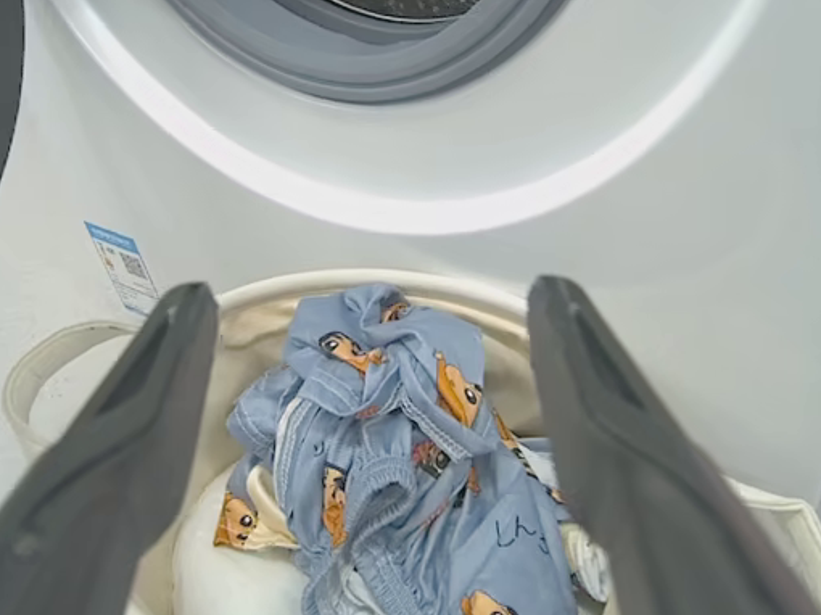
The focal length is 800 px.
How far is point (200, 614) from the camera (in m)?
0.427
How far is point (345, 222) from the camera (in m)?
0.511
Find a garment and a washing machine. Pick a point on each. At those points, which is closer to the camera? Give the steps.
Garment: at (420, 512), depth ≈ 38.8 cm
Washing machine: at (343, 66), depth ≈ 46.7 cm
Depths: 38.8 < 46.7
Closer: garment
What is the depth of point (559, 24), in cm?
37.3
